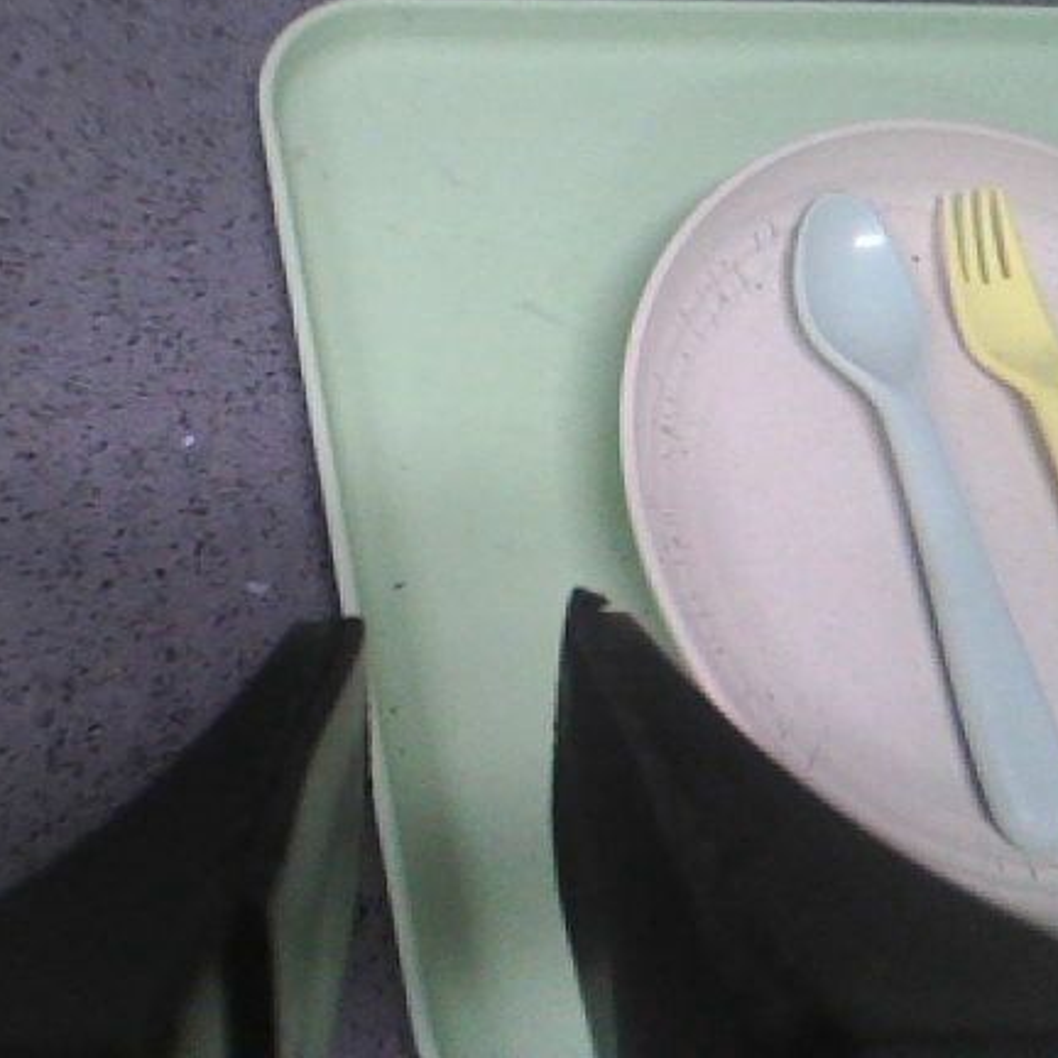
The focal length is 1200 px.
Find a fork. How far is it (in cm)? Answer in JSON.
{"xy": [1007, 329], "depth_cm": 31.2}
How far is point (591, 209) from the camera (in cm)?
30.7
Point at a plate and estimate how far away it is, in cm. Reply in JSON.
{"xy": [772, 542], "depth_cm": 27.5}
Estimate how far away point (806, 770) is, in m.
0.249
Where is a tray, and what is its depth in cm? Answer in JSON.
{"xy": [491, 165], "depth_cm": 30.6}
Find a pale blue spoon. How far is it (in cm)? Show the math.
Location: (855, 297)
Opposite edges: (820, 199), (1041, 851)
Size in pixels = sqrt((1041 - 820)**2 + (851 - 199)**2) = 688 px
Real size ~ 15.7 cm
Distance from the camera = focal length * real size / size in pixels = 1200 * 15.7 / 688 = 27.4 cm
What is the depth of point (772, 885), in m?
0.071
